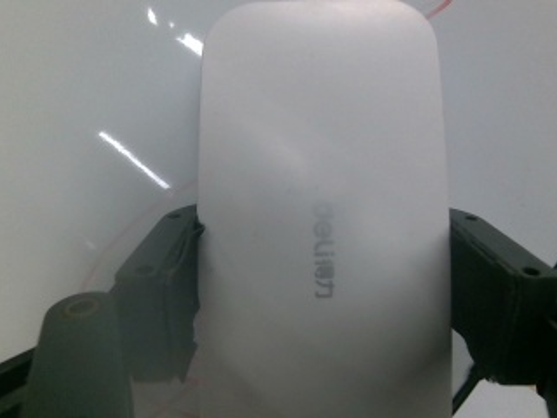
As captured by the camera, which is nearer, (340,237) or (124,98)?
(340,237)

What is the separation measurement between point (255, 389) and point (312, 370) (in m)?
0.014

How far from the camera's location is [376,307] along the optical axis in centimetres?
8.6

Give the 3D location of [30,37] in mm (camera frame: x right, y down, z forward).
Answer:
(-86, -60, 131)

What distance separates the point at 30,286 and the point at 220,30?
103 mm

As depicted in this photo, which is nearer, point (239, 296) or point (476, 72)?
point (239, 296)

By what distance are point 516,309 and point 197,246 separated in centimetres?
6.6

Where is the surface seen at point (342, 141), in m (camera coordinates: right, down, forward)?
(0.015, -0.016, 0.088)

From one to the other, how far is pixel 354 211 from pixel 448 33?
81 mm

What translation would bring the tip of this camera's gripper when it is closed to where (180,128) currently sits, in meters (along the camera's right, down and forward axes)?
(-0.040, -0.031, 0.003)

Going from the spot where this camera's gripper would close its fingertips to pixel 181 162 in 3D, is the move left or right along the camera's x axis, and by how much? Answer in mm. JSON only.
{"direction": "left", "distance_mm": 40}

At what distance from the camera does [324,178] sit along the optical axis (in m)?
0.088

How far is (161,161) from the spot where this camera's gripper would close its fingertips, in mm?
54

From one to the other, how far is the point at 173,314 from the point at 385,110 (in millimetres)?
65

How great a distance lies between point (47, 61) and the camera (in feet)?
0.429

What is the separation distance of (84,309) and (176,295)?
0.64 inches

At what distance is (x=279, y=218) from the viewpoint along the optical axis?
0.287ft

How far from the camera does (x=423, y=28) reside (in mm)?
91

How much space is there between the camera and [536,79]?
122mm

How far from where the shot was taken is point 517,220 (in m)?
0.120

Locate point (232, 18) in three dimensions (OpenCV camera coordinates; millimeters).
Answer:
(-11, -47, 94)

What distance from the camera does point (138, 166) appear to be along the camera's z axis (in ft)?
0.424

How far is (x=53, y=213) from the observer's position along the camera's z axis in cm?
12.8

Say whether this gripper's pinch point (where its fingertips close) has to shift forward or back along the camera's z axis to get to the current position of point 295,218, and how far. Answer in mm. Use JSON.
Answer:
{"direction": "back", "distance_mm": 25}

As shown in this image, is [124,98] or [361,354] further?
[124,98]
